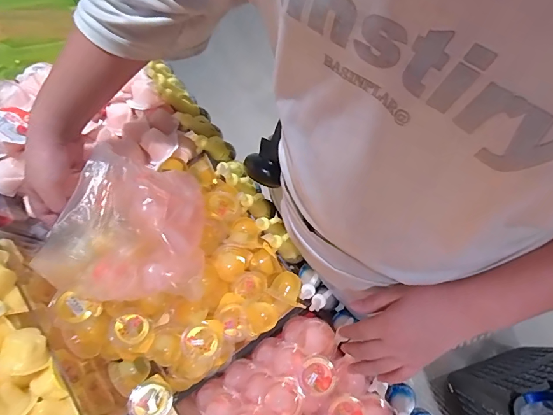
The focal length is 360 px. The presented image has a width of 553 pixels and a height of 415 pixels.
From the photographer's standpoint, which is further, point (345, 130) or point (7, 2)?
point (7, 2)

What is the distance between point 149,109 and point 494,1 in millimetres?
553

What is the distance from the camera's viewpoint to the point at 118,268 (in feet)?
1.595

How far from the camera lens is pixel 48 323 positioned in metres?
0.490

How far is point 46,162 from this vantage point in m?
0.475

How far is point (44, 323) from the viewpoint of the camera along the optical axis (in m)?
0.489

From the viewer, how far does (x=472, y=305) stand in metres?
0.356

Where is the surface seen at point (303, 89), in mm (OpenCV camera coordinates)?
(24, -100, 301)

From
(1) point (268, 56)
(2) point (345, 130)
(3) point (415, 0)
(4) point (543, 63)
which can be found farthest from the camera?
(1) point (268, 56)

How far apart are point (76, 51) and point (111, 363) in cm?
42.7

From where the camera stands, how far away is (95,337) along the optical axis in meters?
0.518

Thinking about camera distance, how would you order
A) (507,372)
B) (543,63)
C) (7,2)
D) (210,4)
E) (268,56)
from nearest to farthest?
(543,63), (210,4), (7,2), (507,372), (268,56)

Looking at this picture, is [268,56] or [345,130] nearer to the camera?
[345,130]

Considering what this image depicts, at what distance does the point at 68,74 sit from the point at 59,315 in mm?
307

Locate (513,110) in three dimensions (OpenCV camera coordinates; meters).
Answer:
(0.121, -0.050, 0.170)

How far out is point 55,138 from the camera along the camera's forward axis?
474mm

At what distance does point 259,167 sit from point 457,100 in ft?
1.110

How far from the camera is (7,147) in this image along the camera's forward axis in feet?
1.981

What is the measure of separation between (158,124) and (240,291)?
0.313 m

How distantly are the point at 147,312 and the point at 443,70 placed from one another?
483 mm

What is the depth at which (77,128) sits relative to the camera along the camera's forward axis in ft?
1.624

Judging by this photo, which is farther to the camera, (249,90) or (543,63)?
(249,90)

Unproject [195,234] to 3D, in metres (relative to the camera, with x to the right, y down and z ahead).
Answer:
(-0.102, 0.035, 0.470)
